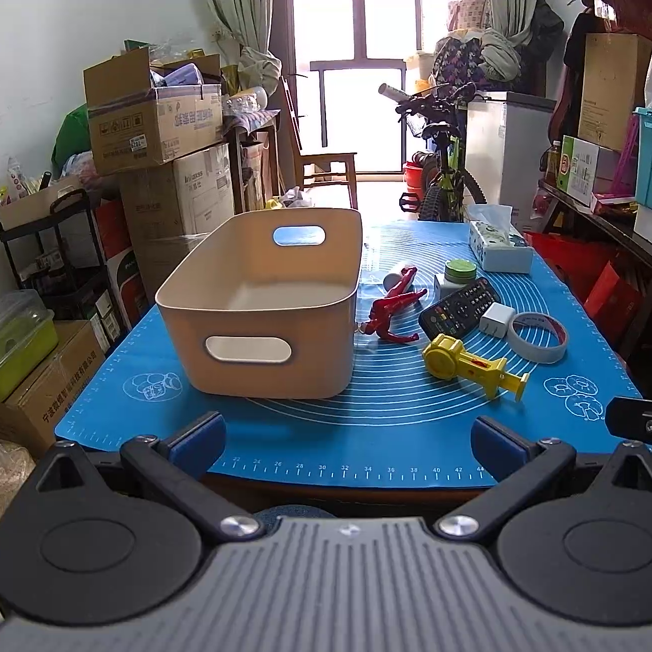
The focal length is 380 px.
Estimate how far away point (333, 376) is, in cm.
35.1
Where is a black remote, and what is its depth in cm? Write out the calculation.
Location: (461, 306)
Opposite edges: (449, 295), (472, 330)
Size in pixels = sqrt((472 - 449)**2 + (330 - 295)**2) = 42 px
Actual size ~ 5.3 cm
Depth = focal length * actual size / size in pixels = 380 * 5.3 / 42 = 48.0 cm
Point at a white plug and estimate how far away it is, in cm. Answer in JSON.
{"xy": [494, 319], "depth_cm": 44.6}
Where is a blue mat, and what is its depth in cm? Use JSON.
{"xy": [400, 417], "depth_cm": 34.9}
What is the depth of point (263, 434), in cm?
33.5
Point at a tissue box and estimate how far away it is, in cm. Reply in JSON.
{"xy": [498, 243], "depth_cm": 58.4}
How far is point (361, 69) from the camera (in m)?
2.703
